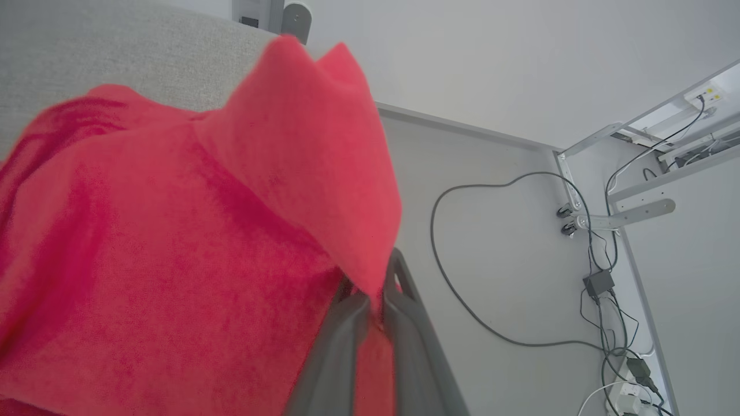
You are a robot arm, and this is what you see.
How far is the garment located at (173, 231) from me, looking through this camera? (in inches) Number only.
5.0
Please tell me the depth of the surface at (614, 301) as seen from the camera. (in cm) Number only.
52.5
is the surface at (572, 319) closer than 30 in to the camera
yep
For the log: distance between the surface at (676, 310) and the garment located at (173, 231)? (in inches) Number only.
36.2
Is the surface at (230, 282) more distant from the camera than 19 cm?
nope
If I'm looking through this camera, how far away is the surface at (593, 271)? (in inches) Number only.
21.1
